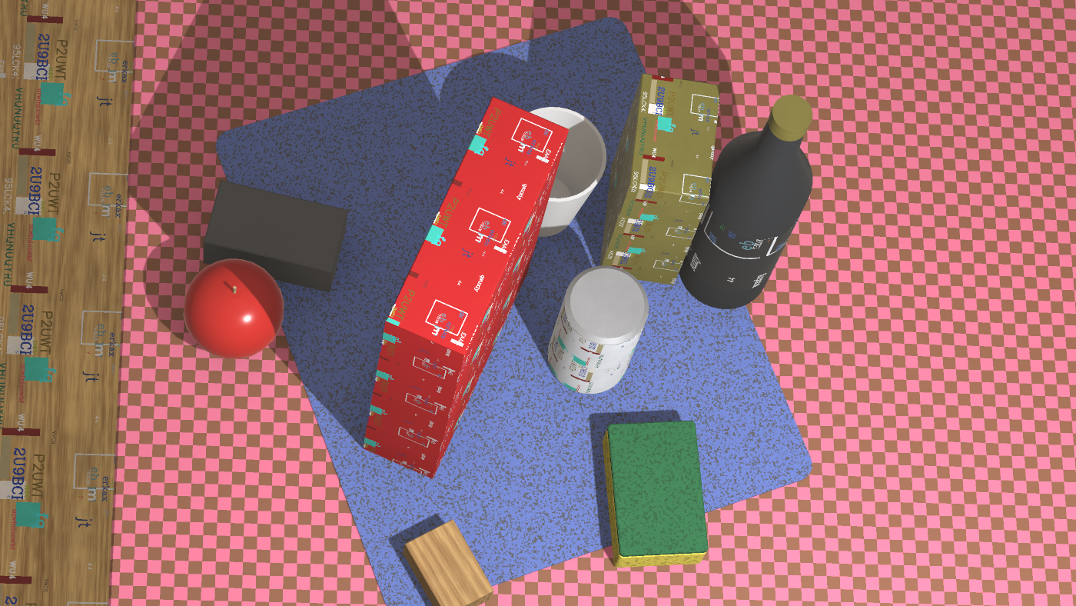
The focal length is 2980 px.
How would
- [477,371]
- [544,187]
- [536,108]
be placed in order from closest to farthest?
[544,187], [477,371], [536,108]

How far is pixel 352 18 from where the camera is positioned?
2.505 m

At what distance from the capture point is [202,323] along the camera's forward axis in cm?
232.9

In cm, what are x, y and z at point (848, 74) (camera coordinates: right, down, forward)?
(26.4, -19.5, 253.8)

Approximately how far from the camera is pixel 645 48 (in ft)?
8.286

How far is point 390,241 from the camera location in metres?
2.434

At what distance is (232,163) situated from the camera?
8.017 ft

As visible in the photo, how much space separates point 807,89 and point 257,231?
494 millimetres

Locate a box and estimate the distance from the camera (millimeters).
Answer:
(462,286), 2117 millimeters

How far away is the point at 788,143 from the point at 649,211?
16.1 cm

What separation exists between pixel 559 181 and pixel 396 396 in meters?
0.316

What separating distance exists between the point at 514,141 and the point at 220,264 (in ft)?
1.009

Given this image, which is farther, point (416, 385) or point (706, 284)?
point (706, 284)

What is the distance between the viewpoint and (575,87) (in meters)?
2.503

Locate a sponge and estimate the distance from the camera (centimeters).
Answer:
[655,494], 234.1 centimeters

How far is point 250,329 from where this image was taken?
91.67 inches

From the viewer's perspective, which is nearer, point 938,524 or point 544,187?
point 544,187

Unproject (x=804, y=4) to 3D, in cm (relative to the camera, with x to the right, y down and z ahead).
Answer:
(22.9, -25.6, 255.8)

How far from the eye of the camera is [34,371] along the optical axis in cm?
329.4
